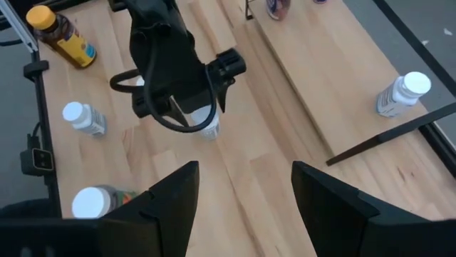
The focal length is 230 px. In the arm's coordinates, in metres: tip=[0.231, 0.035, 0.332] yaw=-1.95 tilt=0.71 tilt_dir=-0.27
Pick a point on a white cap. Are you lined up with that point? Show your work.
White cap: pixel (92, 199)
Where the gripper would land, going straight down: (248, 203)
Offset right in the image ≈ -0.230 m
Offset up in the image ≈ 0.000 m
Image right, in the arm's axes = (cos(yaw), sin(yaw)) = (cos(-1.95), sin(-1.95)) = (-0.370, -0.929)
Image up, in the arm's axes = (-sin(yaw), cos(yaw)) = (0.929, -0.370)
Move = offset right × image right + offset up × image up = -0.230 × (-0.370, -0.929) + 0.000 × (0.929, -0.370) = (0.085, 0.214) m
Goal = tip + move = (0.231, 0.035) + (0.085, 0.214) = (0.316, 0.249) m
Length of the move = √(0.085² + 0.214²) = 0.230 m
Lined up (within 0.02 m)? 0.230 ≥ 0.02, so no
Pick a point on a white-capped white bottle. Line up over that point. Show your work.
White-capped white bottle: pixel (410, 86)
Where the gripper would land, going straight down: (248, 203)
Offset right in the image ≈ 0.256 m
Offset up in the image ≈ 0.168 m
Image right, in the arm's axes = (cos(yaw), sin(yaw)) = (cos(-1.95), sin(-1.95)) = (-0.370, -0.929)
Image up, in the arm's axes = (-sin(yaw), cos(yaw)) = (0.929, -0.370)
Move = offset right × image right + offset up × image up = 0.256 × (-0.370, -0.929) + 0.168 × (0.929, -0.370) = (0.061, -0.300) m
Goal = tip + move = (0.231, 0.035) + (0.061, -0.300) = (0.292, -0.265) m
Length of the move = √(0.061² + (-0.300)²) = 0.306 m
Lined up before the move (within 0.02 m)? 0.306 ≥ 0.02, so no
